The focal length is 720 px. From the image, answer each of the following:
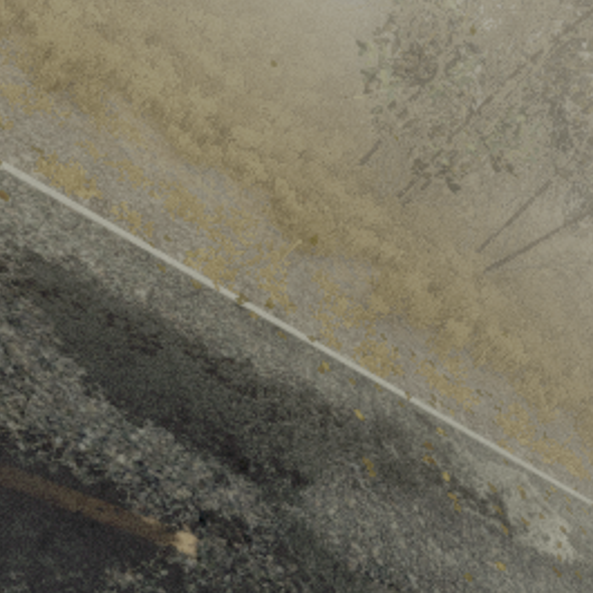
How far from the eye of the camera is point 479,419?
426 inches

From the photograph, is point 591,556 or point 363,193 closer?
point 591,556

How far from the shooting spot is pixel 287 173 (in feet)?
39.4

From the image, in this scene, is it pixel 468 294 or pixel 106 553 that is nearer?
pixel 106 553

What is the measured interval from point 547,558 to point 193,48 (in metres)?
9.97

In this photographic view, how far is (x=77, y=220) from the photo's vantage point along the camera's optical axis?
7643 mm

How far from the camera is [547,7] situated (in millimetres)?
12168

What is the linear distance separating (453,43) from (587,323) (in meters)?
8.76

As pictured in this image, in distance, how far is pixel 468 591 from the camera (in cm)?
709

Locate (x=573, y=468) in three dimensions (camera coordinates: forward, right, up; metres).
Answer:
(11.55, 4.72, -2.93)

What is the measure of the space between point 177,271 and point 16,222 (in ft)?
5.84

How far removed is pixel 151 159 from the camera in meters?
9.97

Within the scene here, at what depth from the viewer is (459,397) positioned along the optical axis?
10.8 meters

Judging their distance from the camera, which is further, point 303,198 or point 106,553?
point 303,198

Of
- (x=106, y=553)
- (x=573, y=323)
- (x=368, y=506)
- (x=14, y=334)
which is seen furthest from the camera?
(x=573, y=323)

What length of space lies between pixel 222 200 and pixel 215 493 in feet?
17.9

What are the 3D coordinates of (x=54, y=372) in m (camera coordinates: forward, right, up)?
(5.83, -1.87, -0.62)

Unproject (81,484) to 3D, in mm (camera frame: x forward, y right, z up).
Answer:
(5211, -1506, -1357)

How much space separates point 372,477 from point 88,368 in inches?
125

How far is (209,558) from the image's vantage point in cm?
541

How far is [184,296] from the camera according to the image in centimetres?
784

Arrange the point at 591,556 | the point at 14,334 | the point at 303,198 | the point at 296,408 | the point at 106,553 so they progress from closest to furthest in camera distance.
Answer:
the point at 106,553
the point at 14,334
the point at 296,408
the point at 591,556
the point at 303,198

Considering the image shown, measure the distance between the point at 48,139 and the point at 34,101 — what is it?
0.73 metres
